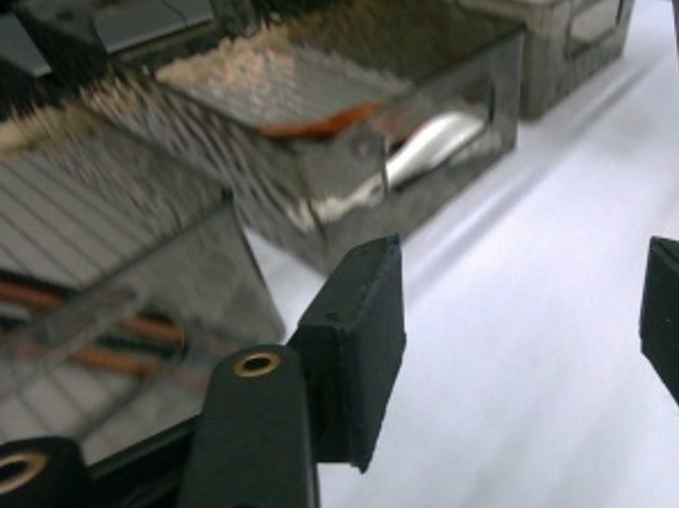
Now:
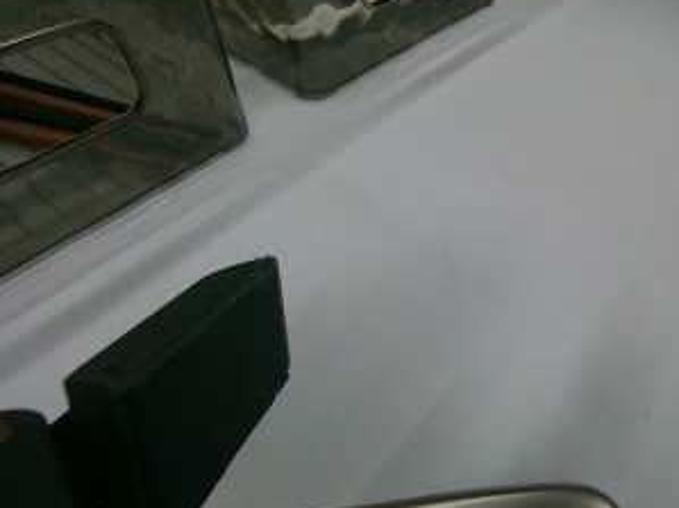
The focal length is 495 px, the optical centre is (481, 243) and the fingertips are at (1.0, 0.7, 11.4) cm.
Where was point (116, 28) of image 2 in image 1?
[166, 299]
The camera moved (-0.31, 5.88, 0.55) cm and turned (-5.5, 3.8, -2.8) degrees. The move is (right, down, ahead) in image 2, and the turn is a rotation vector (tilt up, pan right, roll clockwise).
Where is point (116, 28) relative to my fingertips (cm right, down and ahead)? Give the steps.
Match in image 1: (166, 299)
Lens distortion: small
With the camera's turn undone = (166, 299) rotated by (5.5, -3.8, 2.8) degrees = (118, 236)
Disparity in y = 236 − 28 = 208 px
Pixels from centre = 236 − 243 = -7 px
Depth = (focal length × move down − pixels from centre × move ahead) / disparity = (495 × 5.88 − (-7) × 0.55) / 208 = (2910.6 − (-3.85)) / 208 = 2914.45 / 208 = 14.0 cm
Right of the camera = (x − centre x) × depth / focal length = (116 − 481) × 14.0 / 495 = -10.3 cm
Down from the camera = (y − centre y) × depth / focal length = (28 − 243) × 14.0 / 495 = -6.1 cm
Offset = (right, down, depth) − fingertips = (-10.3, -6.1, 14.0) − (1.0, 0.7, 11.4) = (-11.3, -6.8, 2.6) cm
Between the fingers? no
